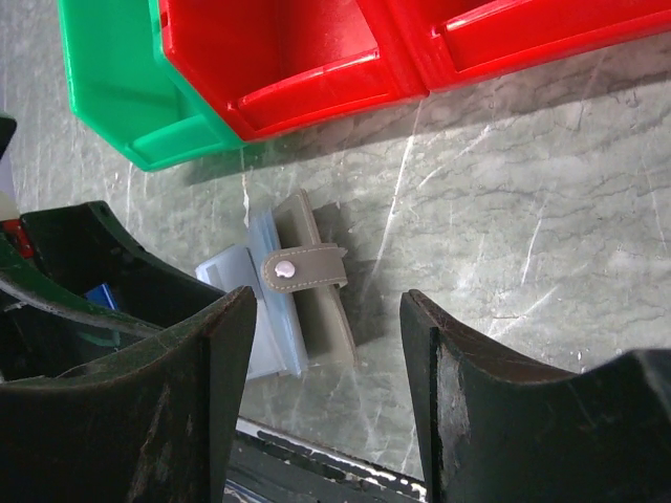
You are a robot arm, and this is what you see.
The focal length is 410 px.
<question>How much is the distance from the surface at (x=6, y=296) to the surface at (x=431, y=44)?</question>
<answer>Around 19.5 centimeters</answer>
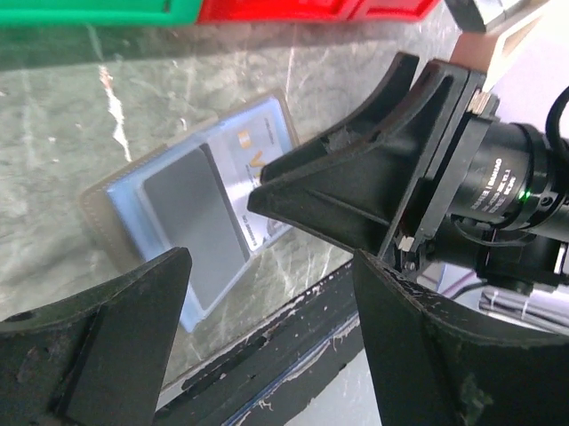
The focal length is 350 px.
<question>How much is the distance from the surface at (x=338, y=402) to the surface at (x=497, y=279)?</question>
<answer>Around 22.3 centimeters</answer>
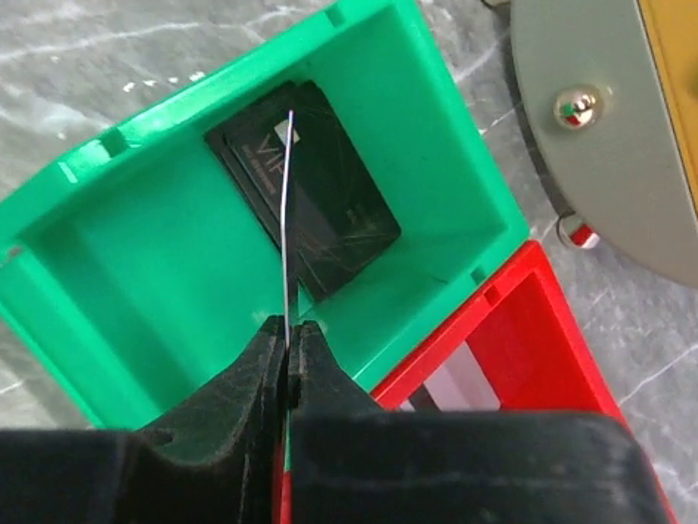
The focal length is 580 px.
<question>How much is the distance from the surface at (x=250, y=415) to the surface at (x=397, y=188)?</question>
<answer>Around 20.9 centimeters</answer>
